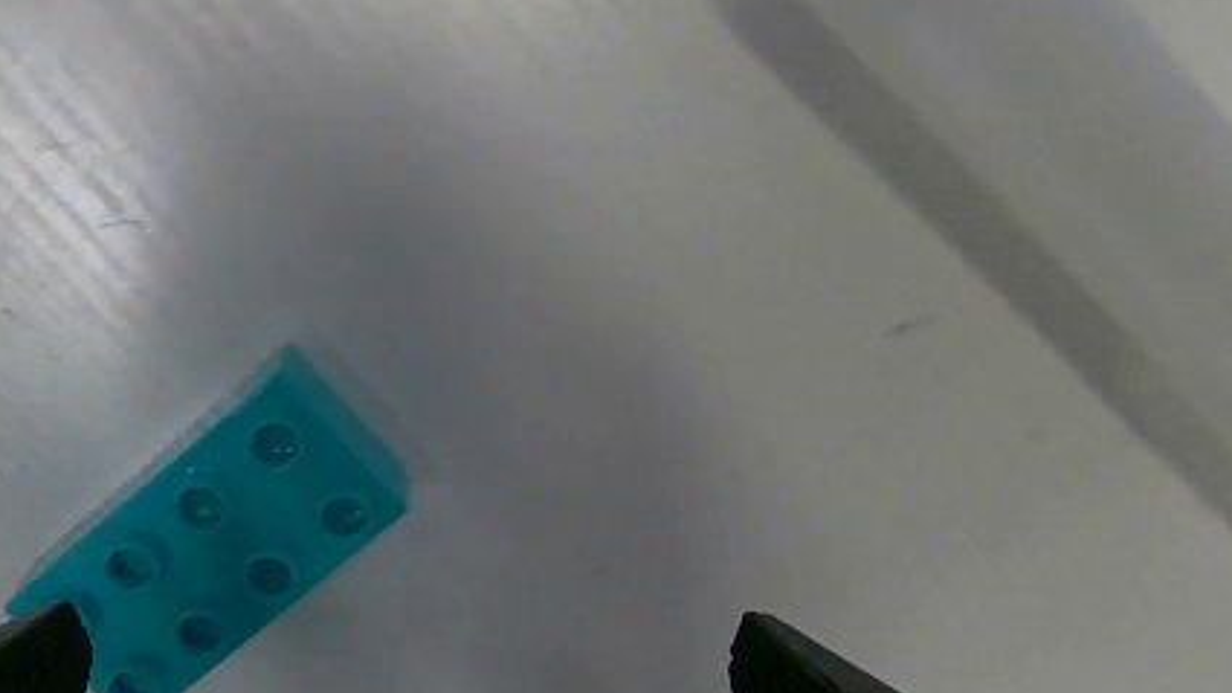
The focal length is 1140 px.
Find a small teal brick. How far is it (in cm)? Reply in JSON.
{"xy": [282, 485], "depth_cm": 18.6}
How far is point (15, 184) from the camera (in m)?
0.182
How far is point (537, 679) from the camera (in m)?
0.219
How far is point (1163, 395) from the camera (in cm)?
20.2
